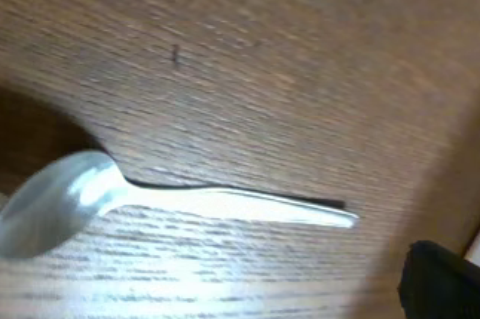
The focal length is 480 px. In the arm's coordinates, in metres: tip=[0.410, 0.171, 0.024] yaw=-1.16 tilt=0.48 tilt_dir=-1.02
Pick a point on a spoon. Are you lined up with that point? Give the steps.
Spoon: at (78, 189)
Where the gripper would land: (116, 192)
Offset right in the picture ≈ -0.011 m
Offset up in the picture ≈ 0.007 m
Picture right, in the arm's axes = (cos(yaw), sin(yaw)) = (cos(-1.16), sin(-1.16)) = (0.399, -0.917)
Picture up, in the arm's axes = (-sin(yaw), cos(yaw)) = (0.917, 0.399)
Move = offset right × picture right + offset up × picture up = -0.011 × (0.399, -0.917) + 0.007 × (0.917, 0.399) = (0.002, 0.013) m
Goal = tip + move = (0.410, 0.171) + (0.002, 0.013) = (0.412, 0.184) m
Length of the move = √(0.002² + 0.013²) = 0.013 m
Lined up (within 0.02 m)? 0.013 < 0.02, so yes
